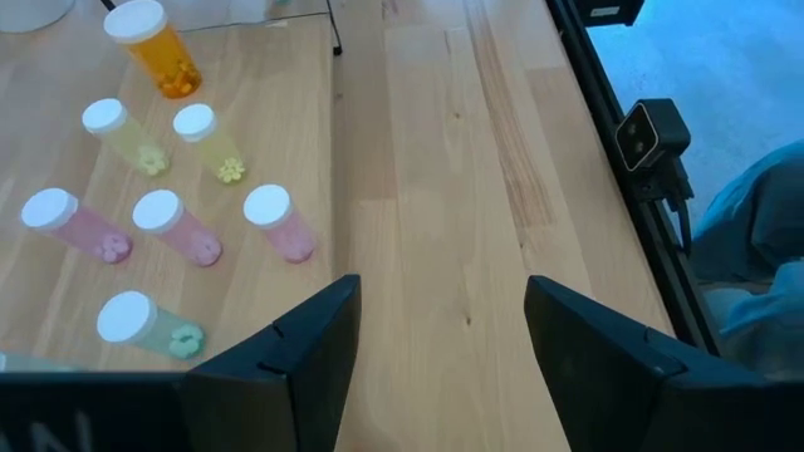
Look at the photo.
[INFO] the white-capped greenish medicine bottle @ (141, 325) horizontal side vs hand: left
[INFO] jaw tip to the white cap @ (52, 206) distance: 25.9 cm
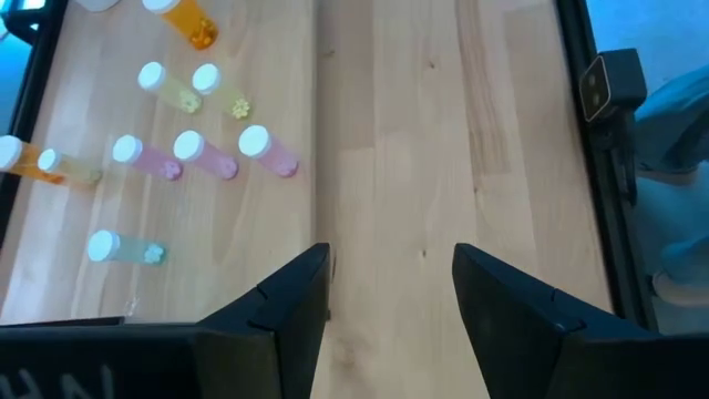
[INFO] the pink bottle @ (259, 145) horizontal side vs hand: left
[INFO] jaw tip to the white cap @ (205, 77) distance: 28.8 cm
